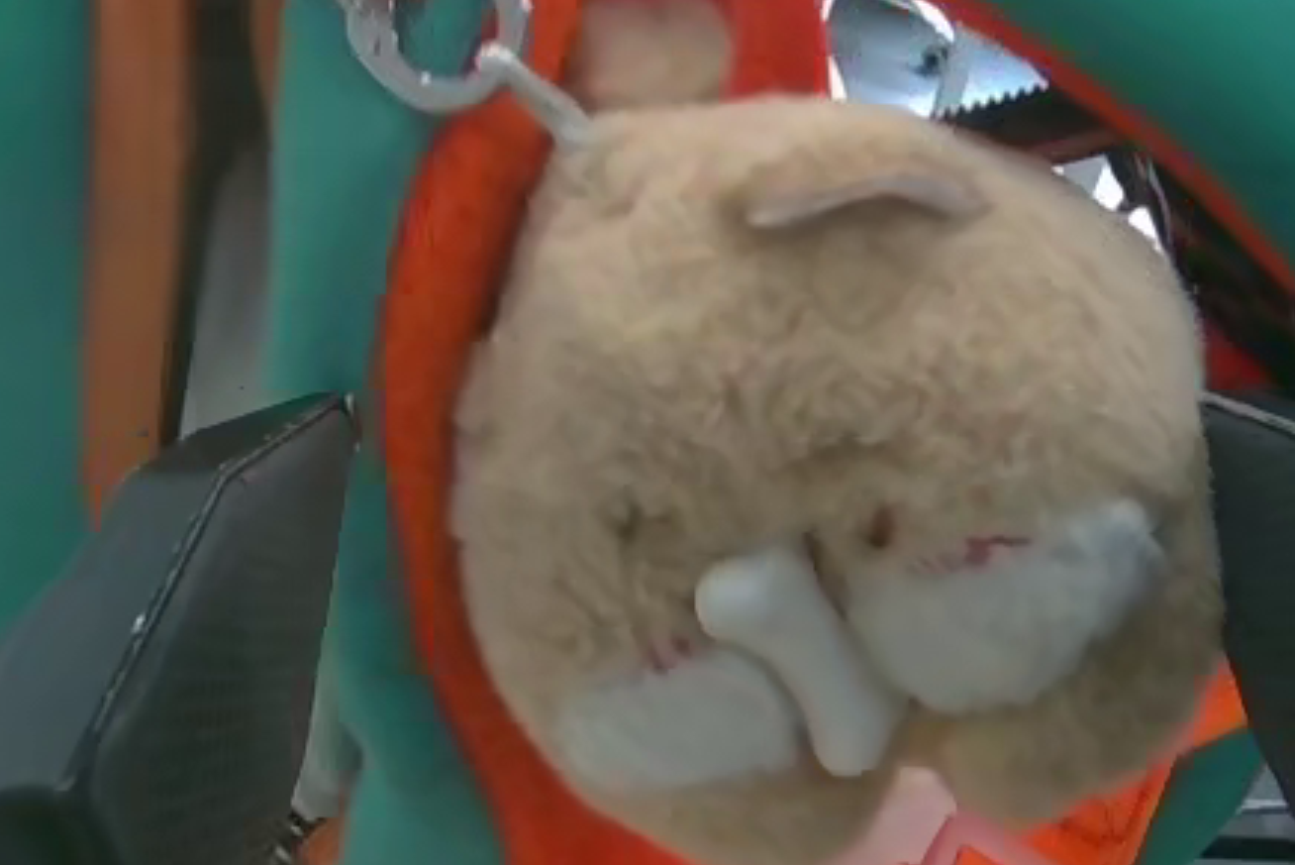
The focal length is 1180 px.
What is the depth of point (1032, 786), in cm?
9.3
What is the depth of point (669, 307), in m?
0.09
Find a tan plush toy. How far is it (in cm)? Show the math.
Pixel: (833, 497)
Opposite edges: (476, 358), (1218, 602)
Span in the image = sqrt((1218 - 476)**2 + (602 - 358)**2) = 781 px
Real span ~ 6.1 cm
Distance from the camera = focal length * real span / span in the image = 1180 * 6.1 / 781 = 9.2 cm
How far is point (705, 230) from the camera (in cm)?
8.7
